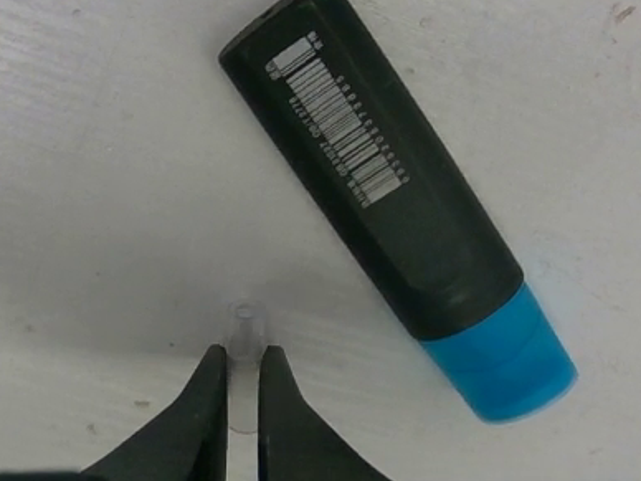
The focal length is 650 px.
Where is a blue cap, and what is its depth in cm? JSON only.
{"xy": [509, 366], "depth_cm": 14.1}
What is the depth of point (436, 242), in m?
0.125
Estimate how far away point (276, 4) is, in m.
0.112
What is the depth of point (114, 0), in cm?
11.4
